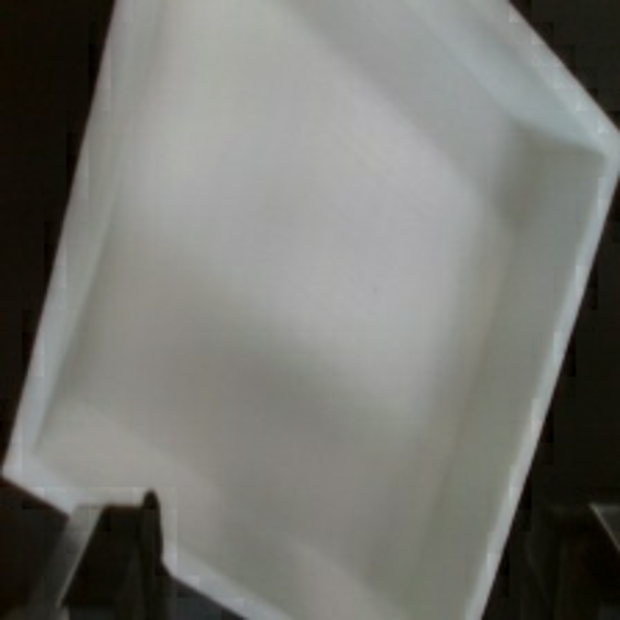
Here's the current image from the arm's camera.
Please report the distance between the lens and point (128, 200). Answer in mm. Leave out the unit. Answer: 182
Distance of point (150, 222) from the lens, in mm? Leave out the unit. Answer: 185
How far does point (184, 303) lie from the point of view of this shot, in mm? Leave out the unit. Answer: 191
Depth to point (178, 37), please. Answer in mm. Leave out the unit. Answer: 180
